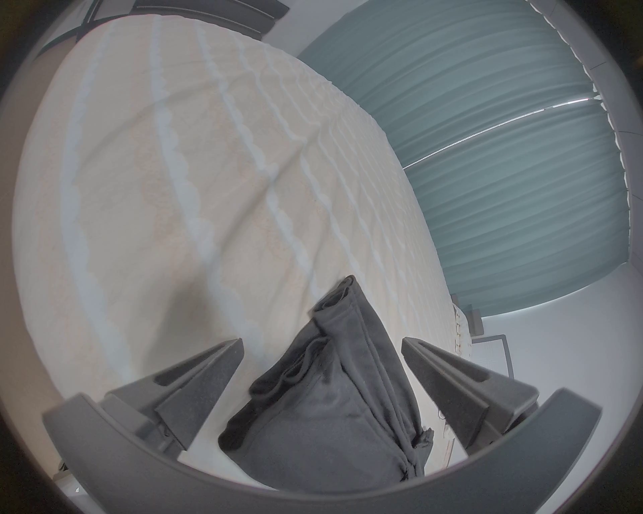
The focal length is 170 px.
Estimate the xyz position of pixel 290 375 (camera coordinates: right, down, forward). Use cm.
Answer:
(-2.1, 8.2, 10.5)

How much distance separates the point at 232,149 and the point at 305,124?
0.156 meters

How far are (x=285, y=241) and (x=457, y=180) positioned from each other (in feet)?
5.173

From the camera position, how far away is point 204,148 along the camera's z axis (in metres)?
0.109

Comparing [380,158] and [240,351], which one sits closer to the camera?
[240,351]

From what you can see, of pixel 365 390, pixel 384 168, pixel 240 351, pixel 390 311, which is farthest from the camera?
pixel 384 168

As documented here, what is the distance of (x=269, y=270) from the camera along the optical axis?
13.1cm

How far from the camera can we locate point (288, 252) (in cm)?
15.0

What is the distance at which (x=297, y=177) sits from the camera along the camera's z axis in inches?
7.12

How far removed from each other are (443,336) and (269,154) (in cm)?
87.1

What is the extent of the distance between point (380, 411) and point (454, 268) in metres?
1.704

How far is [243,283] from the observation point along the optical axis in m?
0.112

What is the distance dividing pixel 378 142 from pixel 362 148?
1.089 ft

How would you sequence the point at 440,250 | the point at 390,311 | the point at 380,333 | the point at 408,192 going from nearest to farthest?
the point at 380,333
the point at 390,311
the point at 408,192
the point at 440,250

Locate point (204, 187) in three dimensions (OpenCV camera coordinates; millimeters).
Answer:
(-83, -50, 105)

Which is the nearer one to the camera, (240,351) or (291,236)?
(240,351)

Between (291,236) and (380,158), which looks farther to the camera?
(380,158)

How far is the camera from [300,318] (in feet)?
0.459

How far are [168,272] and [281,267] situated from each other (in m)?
0.082

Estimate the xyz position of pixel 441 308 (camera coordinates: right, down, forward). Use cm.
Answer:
(59.4, 25.1, 72.5)

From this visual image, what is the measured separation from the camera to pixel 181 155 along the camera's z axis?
3.71 inches

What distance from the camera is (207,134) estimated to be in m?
0.112

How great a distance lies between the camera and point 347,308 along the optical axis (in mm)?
146
